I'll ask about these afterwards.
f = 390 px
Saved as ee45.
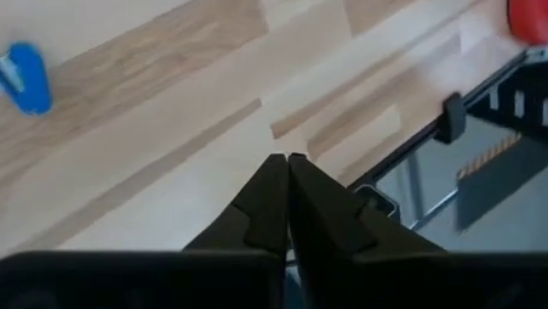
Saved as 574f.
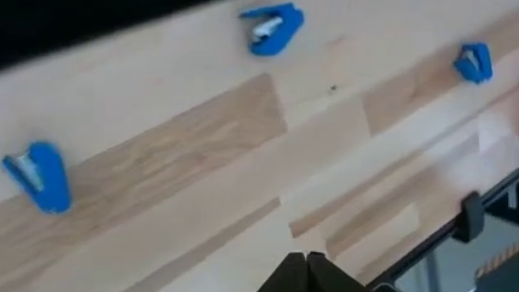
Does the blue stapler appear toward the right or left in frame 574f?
left
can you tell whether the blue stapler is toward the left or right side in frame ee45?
left
